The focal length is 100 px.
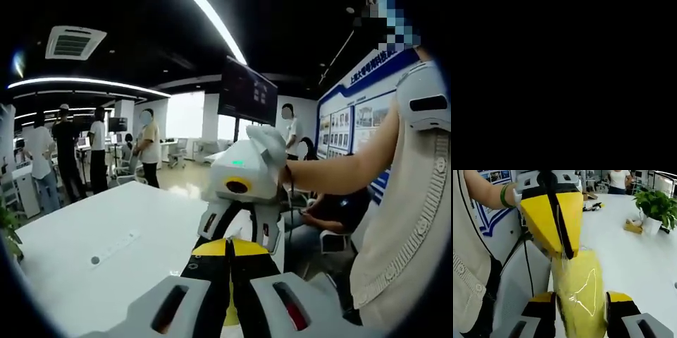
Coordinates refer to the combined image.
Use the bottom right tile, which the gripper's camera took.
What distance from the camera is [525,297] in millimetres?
350

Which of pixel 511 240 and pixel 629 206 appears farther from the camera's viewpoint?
pixel 511 240

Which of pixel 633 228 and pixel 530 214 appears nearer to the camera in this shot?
pixel 530 214

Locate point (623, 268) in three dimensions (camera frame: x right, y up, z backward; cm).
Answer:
(26.2, -6.9, -40.6)

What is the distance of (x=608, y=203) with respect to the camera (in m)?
1.030

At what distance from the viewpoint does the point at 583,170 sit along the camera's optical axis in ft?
5.068

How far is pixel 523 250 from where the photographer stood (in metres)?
0.393

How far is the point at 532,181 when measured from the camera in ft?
0.283

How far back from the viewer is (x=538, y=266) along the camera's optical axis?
17.40 inches

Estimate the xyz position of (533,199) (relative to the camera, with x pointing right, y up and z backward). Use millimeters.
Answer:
(-26, 41, -69)

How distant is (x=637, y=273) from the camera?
36.6cm

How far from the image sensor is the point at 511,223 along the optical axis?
1766 mm

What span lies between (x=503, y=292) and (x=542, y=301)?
273 mm

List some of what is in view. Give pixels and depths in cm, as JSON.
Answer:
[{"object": "small tan box", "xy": [632, 225], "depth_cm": 54.6}, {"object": "white pot", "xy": [651, 226], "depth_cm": 48.4}]

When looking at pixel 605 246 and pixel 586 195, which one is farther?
pixel 586 195

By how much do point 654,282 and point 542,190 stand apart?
0.505m

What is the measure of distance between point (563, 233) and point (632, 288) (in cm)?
40.5

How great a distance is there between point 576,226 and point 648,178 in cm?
622.0
